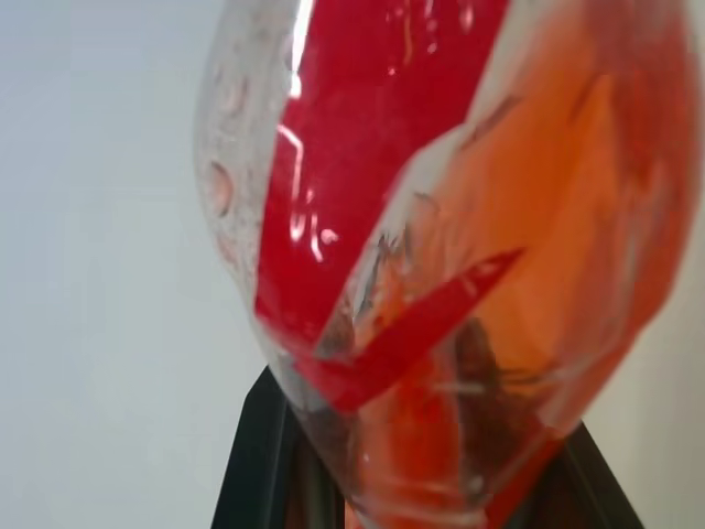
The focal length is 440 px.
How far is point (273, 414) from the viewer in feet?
0.209

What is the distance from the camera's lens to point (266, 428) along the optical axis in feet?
0.205

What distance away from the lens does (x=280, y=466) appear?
0.060 meters

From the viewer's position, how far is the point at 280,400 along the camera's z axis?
64 mm

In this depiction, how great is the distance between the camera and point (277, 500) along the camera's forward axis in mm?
58
